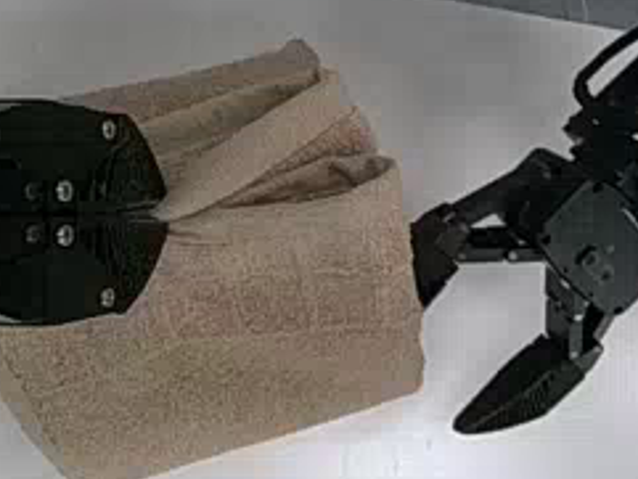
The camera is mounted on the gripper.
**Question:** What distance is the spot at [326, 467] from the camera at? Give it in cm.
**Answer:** The spot at [326, 467] sits about 39.3 centimetres away.

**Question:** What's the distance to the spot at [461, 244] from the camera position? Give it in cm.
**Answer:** Depth: 27.8 centimetres.

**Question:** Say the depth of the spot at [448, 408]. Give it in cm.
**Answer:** The spot at [448, 408] sits about 42.5 centimetres away.

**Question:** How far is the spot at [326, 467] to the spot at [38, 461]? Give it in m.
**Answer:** Close to 0.174 metres.

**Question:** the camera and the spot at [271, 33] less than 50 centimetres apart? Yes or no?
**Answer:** yes

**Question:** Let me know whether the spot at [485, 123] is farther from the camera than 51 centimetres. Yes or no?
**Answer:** no

